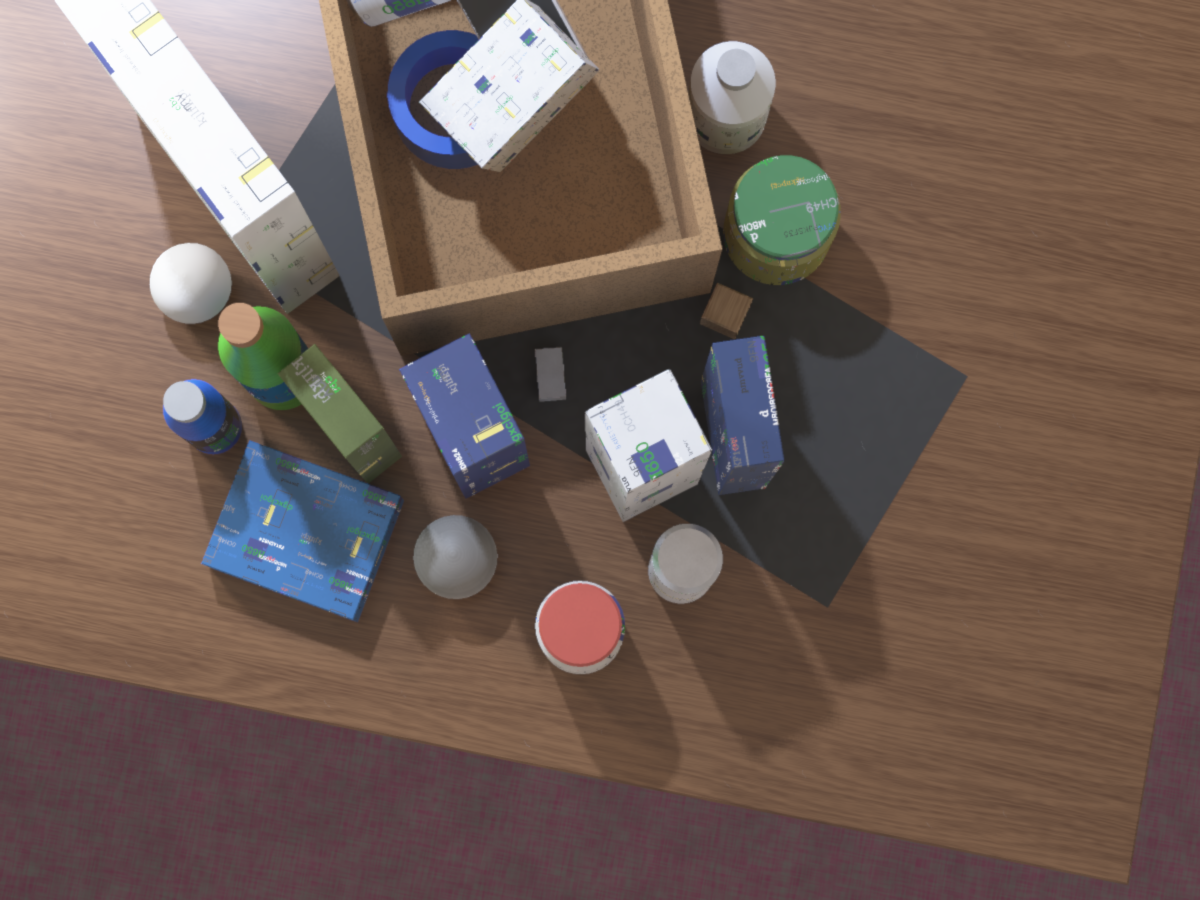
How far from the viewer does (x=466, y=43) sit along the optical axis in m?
1.856

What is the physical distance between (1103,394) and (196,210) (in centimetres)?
76.3

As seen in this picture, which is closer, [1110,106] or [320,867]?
[1110,106]

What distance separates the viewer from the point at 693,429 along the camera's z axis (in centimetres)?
164.3

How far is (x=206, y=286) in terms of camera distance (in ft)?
5.979

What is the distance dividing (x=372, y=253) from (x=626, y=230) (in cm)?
26.1

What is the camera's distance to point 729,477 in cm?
173.7

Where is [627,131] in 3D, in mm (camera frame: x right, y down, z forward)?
(23, -265, 1897)

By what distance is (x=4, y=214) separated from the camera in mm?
1889

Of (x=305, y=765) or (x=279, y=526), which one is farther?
(x=305, y=765)

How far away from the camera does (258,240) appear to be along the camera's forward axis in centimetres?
163.9

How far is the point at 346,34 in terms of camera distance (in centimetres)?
177.9

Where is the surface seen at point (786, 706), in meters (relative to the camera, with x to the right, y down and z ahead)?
(0.150, 0.207, 1.842)

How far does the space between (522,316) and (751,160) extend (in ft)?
0.805

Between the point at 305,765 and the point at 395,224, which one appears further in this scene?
the point at 305,765

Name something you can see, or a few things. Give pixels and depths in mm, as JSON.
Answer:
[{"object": "box", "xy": [646, 445], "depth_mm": 1641}, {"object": "bottle", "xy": [731, 96], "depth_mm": 1786}]

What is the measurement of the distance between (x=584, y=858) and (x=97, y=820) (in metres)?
0.574

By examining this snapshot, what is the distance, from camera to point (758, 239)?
178.7cm
